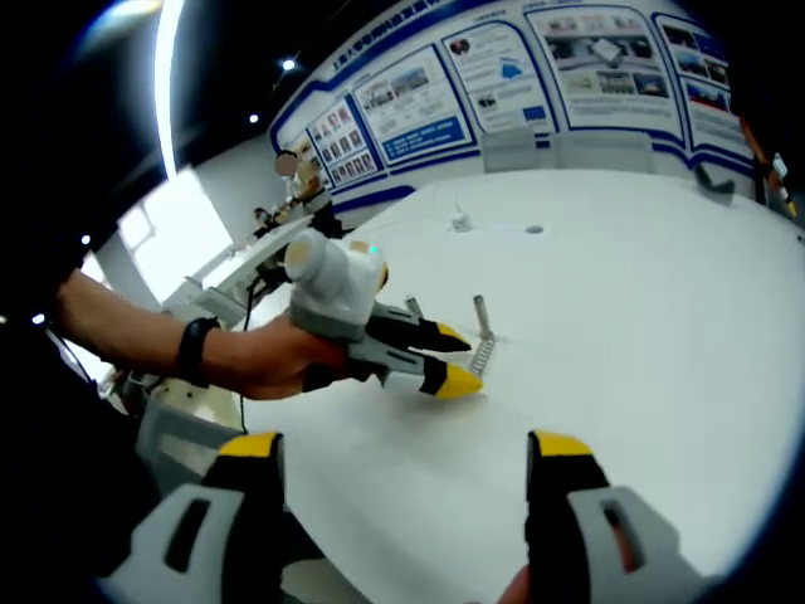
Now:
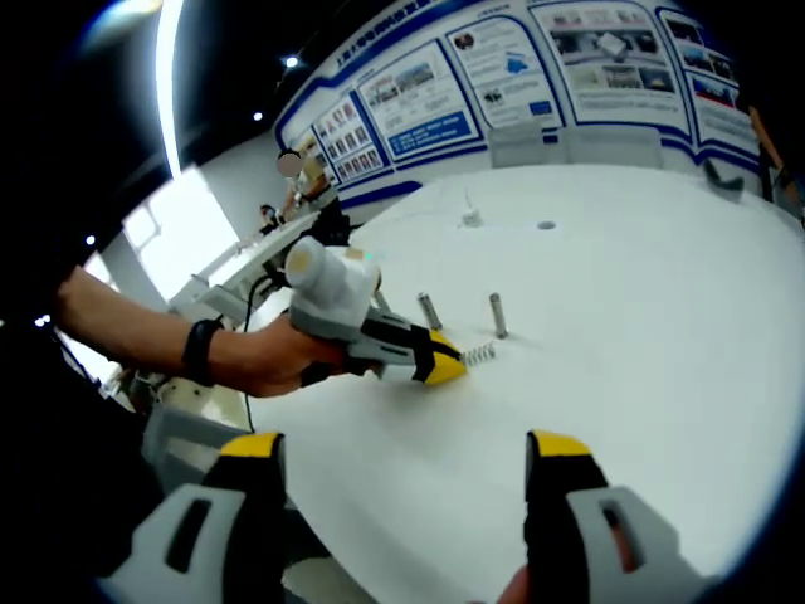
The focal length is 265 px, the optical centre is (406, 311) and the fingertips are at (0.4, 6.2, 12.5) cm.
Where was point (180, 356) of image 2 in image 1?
[174, 356]
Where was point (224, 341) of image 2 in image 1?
[220, 340]
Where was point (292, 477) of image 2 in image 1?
[290, 478]
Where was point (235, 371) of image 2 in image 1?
[231, 372]
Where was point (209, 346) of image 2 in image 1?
[203, 345]
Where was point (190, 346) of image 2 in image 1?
[184, 345]
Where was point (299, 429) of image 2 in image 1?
[298, 430]
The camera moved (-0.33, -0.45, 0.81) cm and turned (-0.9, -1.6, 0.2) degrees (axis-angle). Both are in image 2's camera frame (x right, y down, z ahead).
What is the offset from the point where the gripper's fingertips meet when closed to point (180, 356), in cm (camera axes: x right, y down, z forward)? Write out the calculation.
Same point in image 1: (174, 356)
Lens distortion: too large to triangulate
Depth by eye: about 17.2 cm
Right of the camera: about -20.5 cm
Down from the camera: about 4.1 cm
From the fingertips = (right, down, depth) - fingertips = (-20.5, 4.1, 17.2) - (0.4, 6.2, 12.5) = (-20.9, -2.1, 4.7) cm
Between the fingers? no
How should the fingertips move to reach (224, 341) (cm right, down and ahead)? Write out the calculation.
Same point in image 1: (220, 340)
Lens distortion: too large to triangulate
Depth by eye: about 19.1 cm
Right of the camera: about -15.9 cm
Down from the camera: about 2.6 cm
From the fingertips = (right, down, depth) - fingertips = (-15.9, 2.6, 19.1) - (0.4, 6.2, 12.5) = (-16.3, -3.6, 6.6) cm
Between the fingers? no
